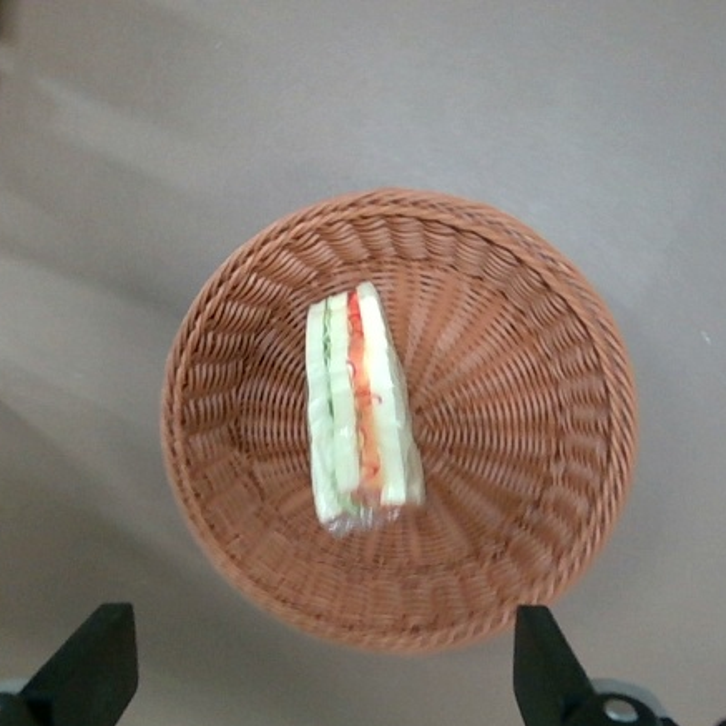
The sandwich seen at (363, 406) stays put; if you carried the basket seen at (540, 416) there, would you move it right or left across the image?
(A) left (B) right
(A)
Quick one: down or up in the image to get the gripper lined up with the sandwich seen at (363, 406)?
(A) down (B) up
(B)
